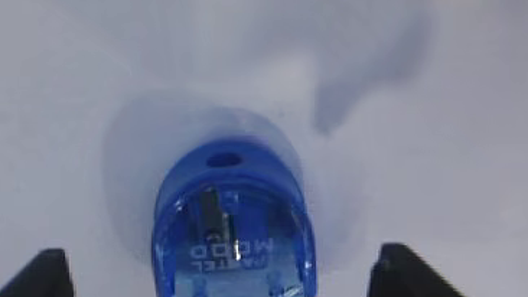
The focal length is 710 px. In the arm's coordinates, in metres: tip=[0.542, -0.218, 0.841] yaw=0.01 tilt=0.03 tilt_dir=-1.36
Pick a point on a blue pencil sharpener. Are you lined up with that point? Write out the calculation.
Blue pencil sharpener: at (231, 231)
Where the gripper would land: (214, 176)
Offset right in the image ≈ 0.004 m
Offset up in the image ≈ -0.012 m
Image right, in the arm's axes = (cos(yaw), sin(yaw)) = (cos(0.01), sin(0.01)) = (1.000, 0.010)
Image up, in the arm's axes = (-sin(yaw), cos(yaw)) = (-0.010, 1.000)
Move = offset right × image right + offset up × image up = 0.004 × (1.000, 0.010) + (-0.012) × (-0.010, 1.000) = (0.004, -0.012) m
Target = tip + move = (0.542, -0.218) + (0.004, -0.012) = (0.546, -0.230) m
Length of the move = √(0.004² + (-0.012)²) = 0.013 m
Lined up (within 0.02 m)? 0.013 < 0.02, so yes
